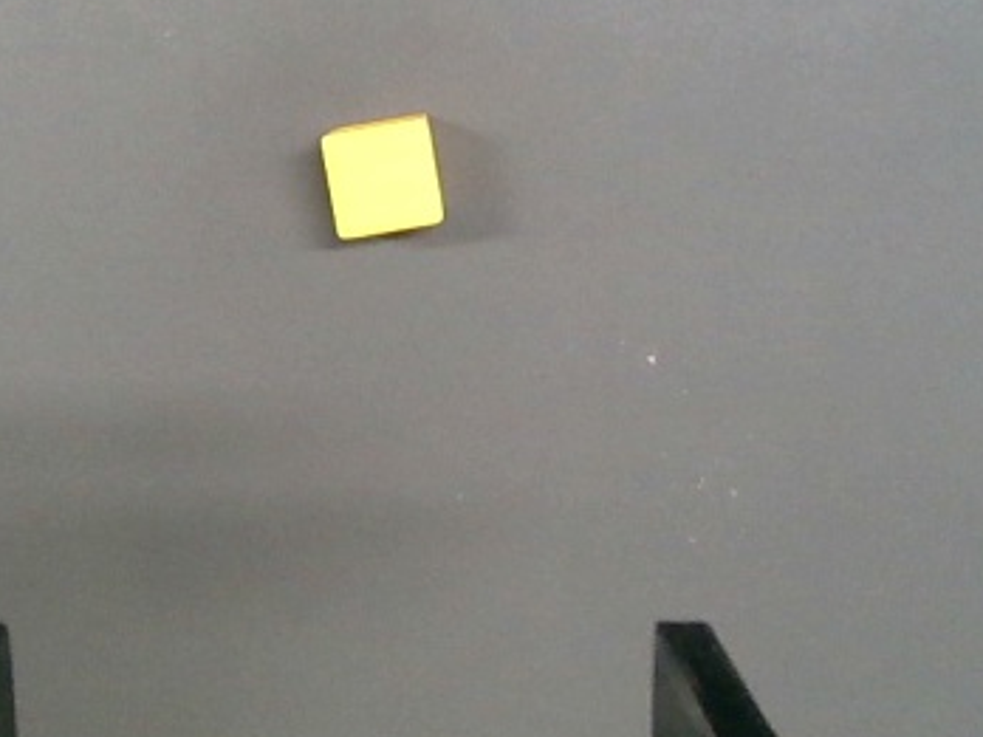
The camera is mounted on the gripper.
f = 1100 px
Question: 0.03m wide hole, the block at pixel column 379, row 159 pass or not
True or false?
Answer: false

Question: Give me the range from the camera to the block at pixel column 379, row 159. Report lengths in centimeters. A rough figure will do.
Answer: 51

